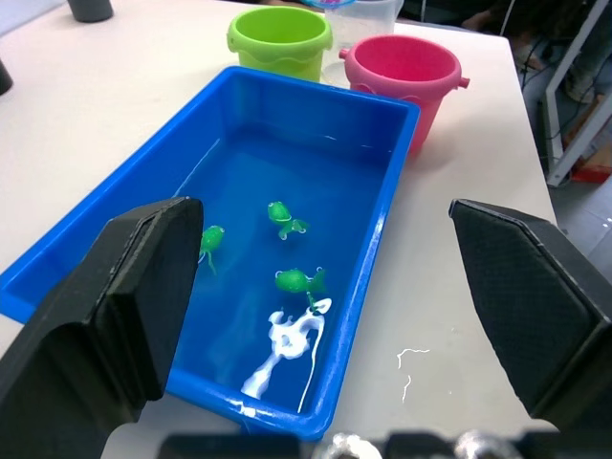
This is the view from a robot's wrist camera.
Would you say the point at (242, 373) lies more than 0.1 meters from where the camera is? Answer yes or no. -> yes
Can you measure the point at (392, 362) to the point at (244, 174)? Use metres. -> 0.21
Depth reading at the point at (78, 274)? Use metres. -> 0.06
